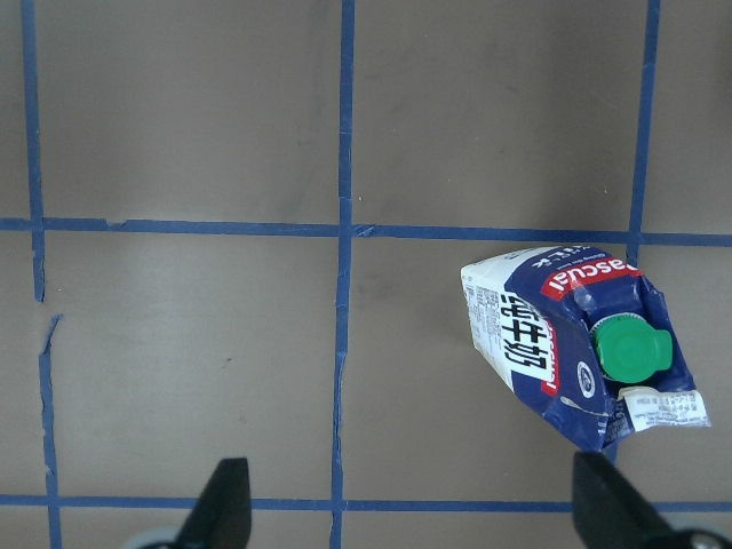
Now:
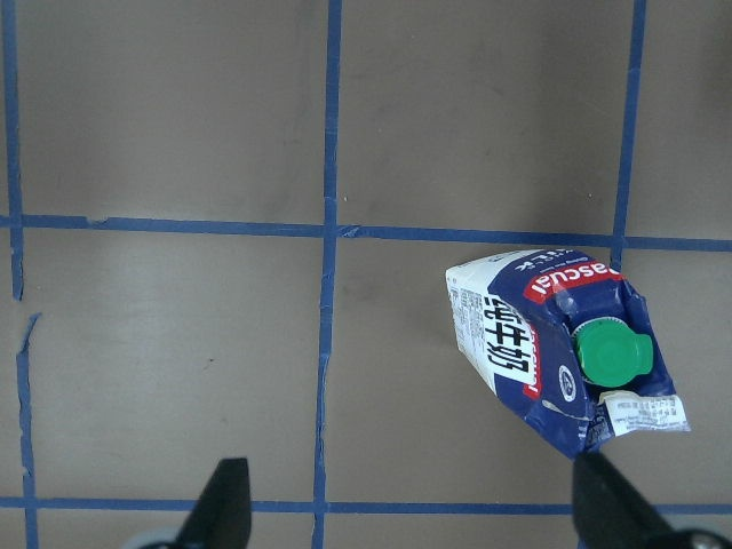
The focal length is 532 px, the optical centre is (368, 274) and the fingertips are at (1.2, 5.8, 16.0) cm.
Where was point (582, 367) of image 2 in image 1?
[601, 364]
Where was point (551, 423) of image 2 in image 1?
[570, 420]
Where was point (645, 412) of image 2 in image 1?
[665, 407]
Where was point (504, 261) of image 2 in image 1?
[521, 258]
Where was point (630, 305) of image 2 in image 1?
[649, 301]
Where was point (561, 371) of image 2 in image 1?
[579, 367]
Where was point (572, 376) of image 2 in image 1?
[591, 372]
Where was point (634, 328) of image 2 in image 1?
[652, 324]
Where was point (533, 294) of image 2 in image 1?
[550, 291]
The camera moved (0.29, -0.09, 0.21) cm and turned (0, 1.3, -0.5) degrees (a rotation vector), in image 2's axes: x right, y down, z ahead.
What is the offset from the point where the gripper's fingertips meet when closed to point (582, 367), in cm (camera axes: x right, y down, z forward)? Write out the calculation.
Same point in image 1: (601, 364)
Lens distortion: small
With the camera's turn undone = (601, 364) rotated by (0, -1.3, 0.5) degrees = (586, 365)
Disparity in x = 586 - 582 = 4 px, too small to triangulate
Estimated depth ≈ 25.2 cm
Right of the camera = (x - centre x) * depth / focal length = (582 - 368) * 25.2 / 532 = 10.1 cm
Down from the camera = (y - centre y) * depth / focal length = (367 - 274) * 25.2 / 532 = 4.4 cm
Offset = (right, down, depth) - fingertips = (10.1, 4.4, 25.2) - (1.2, 5.8, 16.0) = (8.9, -1.4, 9.2) cm
Between the fingers? no
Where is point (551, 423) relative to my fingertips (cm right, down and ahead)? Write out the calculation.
Same point in image 1: (570, 420)
Lens distortion: small
With the camera's turn undone = (570, 420) rotated by (0, -1.3, 0.5) degrees = (555, 420)
Disparity in x = 555 - 551 = 4 px, too small to triangulate
Estimated depth ≈ 27.2 cm
Right of the camera = (x - centre x) * depth / focal length = (551 - 368) * 27.2 / 532 = 9.4 cm
Down from the camera = (y - centre y) * depth / focal length = (423 - 274) * 27.2 / 532 = 7.6 cm
Offset = (right, down, depth) - fingertips = (9.4, 7.6, 27.2) - (1.2, 5.8, 16.0) = (8.2, 1.8, 11.2) cm
Between the fingers? no
